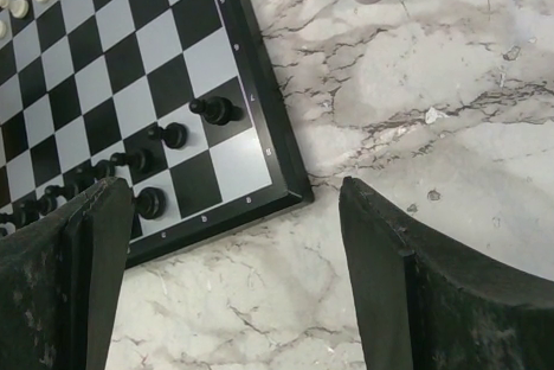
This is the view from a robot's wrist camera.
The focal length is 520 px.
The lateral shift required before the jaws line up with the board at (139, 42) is 3 in to the left.
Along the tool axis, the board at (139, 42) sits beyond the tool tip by 7 in.
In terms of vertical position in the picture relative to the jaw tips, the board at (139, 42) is further up.
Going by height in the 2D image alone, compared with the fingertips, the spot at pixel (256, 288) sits lower.
